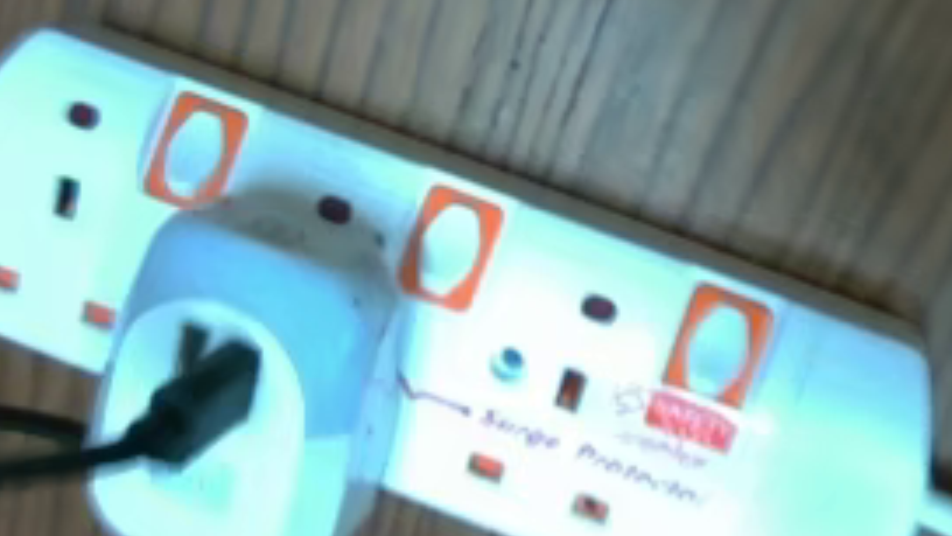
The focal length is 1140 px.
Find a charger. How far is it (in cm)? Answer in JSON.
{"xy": [264, 292], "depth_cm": 18.7}
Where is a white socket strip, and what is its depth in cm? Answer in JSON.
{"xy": [659, 408], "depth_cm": 21.5}
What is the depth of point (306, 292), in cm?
18.8
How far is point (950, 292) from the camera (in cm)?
22.7
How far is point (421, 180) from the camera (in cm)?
21.8
